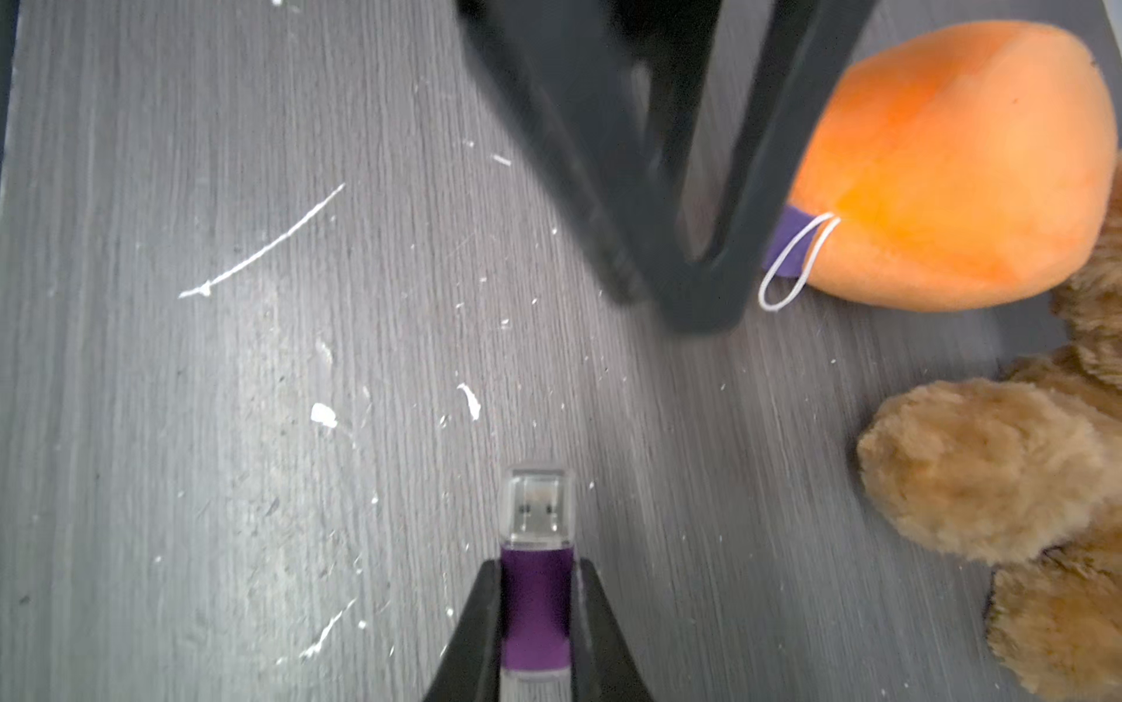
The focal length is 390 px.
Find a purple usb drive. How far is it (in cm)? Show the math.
Pixel: (535, 661)
Edges: (502, 571), (571, 573)
Size in the image = sqrt((571 - 502)^2 + (573 - 571)^2) = 69 px
True size ≈ 1.6 cm
Depth = focal length * true size / size in the image = 390 * 1.6 / 69 = 9.0 cm
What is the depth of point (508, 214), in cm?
19.3
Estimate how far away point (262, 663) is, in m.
0.14
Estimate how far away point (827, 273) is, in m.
0.17
